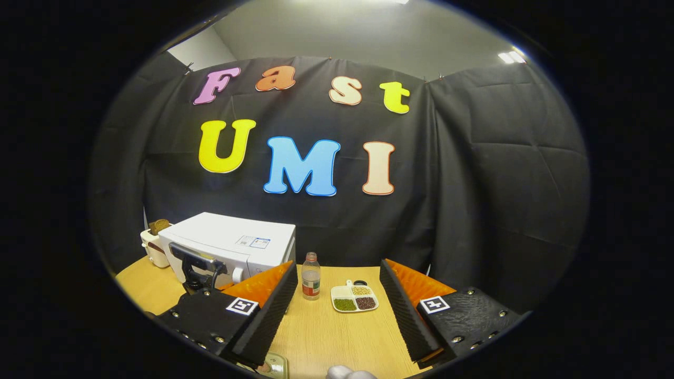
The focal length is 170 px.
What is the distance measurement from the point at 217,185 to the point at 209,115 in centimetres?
45.9

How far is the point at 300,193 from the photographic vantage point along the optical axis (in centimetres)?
72.4

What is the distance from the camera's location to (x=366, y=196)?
761mm

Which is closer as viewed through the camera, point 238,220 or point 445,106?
point 238,220

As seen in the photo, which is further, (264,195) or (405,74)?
(405,74)

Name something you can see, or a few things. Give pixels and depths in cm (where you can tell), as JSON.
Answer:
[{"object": "wooden table", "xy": [326, 337]}, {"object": "white toaster", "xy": [153, 243]}, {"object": "small bottle", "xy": [311, 277], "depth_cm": 43.4}, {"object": "microwave", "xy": [231, 239], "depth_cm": 37.3}]

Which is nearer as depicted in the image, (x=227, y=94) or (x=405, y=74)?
(x=227, y=94)

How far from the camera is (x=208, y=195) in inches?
25.38

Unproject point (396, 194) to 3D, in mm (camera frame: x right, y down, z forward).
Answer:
(283, 8, 780)

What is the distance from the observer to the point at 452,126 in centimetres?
70.6

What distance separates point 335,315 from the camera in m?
0.387

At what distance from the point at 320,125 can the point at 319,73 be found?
43.5 cm

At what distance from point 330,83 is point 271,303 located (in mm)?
1034

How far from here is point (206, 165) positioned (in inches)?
24.93

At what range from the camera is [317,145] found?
0.739 meters

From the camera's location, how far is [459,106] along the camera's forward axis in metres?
0.644

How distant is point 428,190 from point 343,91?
2.485ft

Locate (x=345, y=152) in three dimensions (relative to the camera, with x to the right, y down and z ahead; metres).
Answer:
(0.037, -0.213, 0.757)
